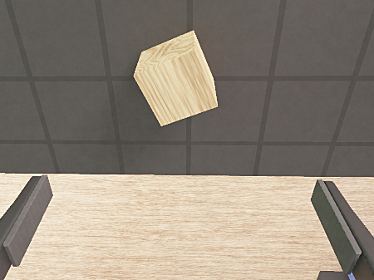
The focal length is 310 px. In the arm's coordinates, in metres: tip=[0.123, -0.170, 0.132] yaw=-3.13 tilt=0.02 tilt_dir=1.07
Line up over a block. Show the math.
Block: at (176, 79)
Where the gripper would land: (183, 102)
Error right in the picture ≈ -0.003 m
Error up in the picture ≈ 0.013 m
Picture right, in the arm's axes = (cos(yaw), sin(yaw)) = (cos(-3.13), sin(-3.13)) = (-1.000, -0.012)
Picture up, in the arm's axes = (-sin(yaw), cos(yaw)) = (0.012, -1.000)
Move = error right · picture right + error up · picture up = -0.003 · (-1.000, -0.012) + 0.013 · (0.012, -1.000) = (0.003, -0.013) m
New position = tip + move = (0.123, -0.170) + (0.003, -0.013) = (0.126, -0.183) m
Length of the move = √(0.003² + (-0.013)²) = 0.013 m
Lined up to begin with (within 0.02 m)? 0.013 < 0.02, so yes
